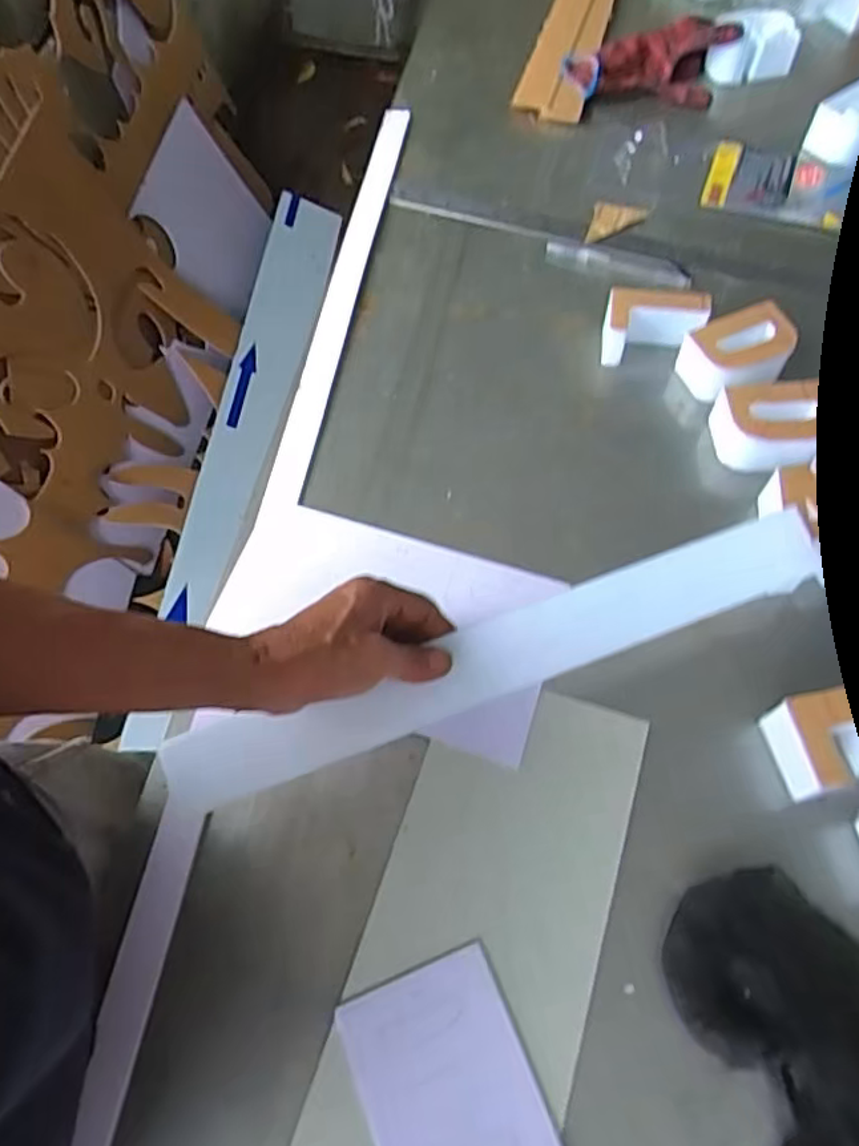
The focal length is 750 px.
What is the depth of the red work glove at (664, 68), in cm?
80.4
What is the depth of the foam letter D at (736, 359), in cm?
62.6
